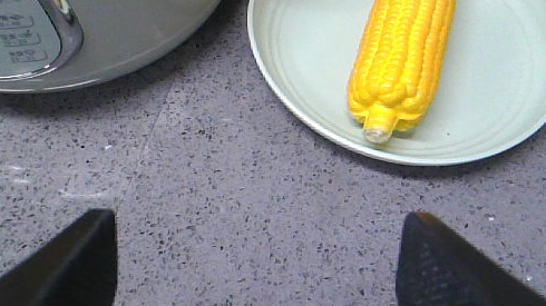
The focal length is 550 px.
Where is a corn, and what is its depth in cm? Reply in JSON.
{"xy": [392, 84], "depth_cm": 29.6}
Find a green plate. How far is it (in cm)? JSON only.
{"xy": [506, 63], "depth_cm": 35.3}
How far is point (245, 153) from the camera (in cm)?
32.7
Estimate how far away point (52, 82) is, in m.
0.30
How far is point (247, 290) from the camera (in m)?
0.29
